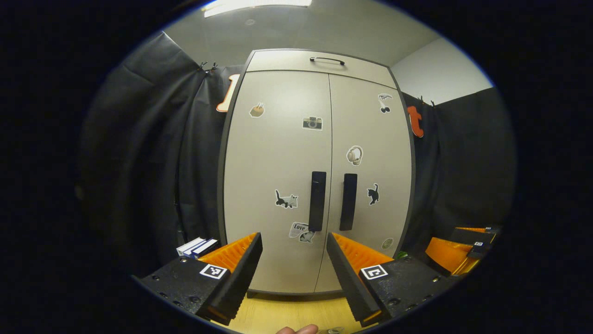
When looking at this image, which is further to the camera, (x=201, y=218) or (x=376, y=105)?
(x=201, y=218)

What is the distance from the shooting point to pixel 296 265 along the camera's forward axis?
294mm

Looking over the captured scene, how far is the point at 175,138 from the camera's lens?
0.528 m

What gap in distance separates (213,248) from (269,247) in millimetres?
327

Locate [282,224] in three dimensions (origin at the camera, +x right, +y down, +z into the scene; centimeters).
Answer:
(-2.8, 13.5, 30.1)

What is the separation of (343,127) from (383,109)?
15.4 cm

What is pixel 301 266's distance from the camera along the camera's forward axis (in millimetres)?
294

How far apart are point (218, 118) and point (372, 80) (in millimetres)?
714

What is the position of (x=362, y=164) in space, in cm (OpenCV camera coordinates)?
(15.2, -1.3, 31.4)

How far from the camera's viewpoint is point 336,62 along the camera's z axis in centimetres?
33.7

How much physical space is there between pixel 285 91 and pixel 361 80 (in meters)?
0.233

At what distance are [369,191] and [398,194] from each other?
9.7cm

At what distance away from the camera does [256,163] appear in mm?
307

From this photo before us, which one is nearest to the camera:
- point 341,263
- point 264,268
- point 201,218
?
point 341,263

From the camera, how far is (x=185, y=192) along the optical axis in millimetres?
583

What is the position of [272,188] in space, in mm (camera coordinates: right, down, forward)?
(-49, 46, 305)

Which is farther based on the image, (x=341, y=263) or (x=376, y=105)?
(x=376, y=105)

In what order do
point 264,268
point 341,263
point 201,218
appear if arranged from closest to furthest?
point 341,263, point 264,268, point 201,218

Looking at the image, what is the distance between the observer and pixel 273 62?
32.9 centimetres

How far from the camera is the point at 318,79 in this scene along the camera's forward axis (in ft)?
1.075

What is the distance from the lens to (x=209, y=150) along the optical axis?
0.645 meters

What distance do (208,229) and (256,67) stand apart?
33.28 inches
